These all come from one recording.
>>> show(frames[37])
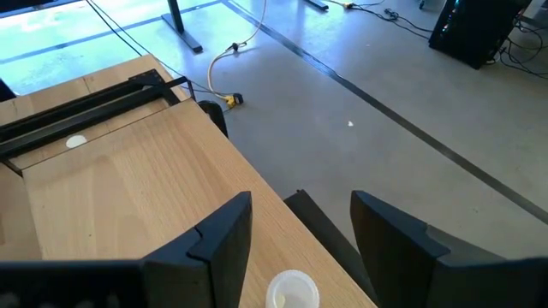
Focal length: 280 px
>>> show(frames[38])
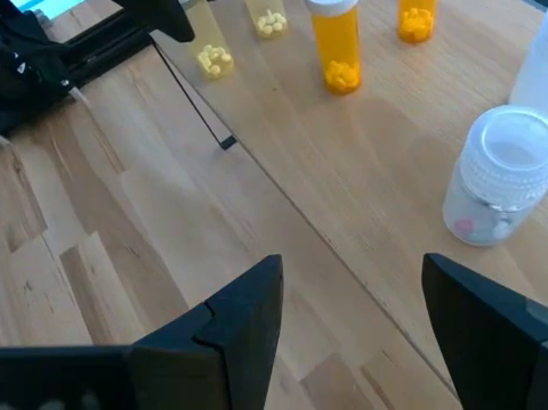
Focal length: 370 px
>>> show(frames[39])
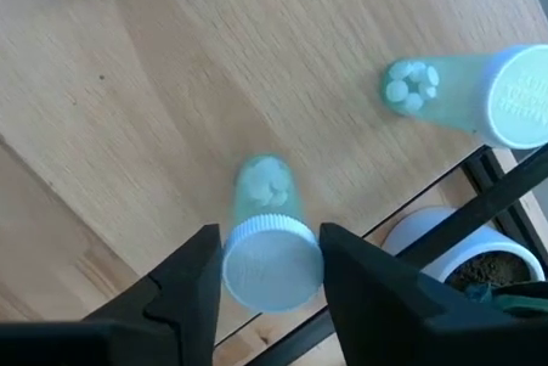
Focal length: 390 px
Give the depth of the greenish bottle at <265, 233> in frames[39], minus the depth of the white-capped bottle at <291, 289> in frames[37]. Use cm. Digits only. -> -7.4
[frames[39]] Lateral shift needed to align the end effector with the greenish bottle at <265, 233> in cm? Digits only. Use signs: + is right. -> -0.4
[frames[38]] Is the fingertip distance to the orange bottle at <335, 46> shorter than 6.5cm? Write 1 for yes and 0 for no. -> 0
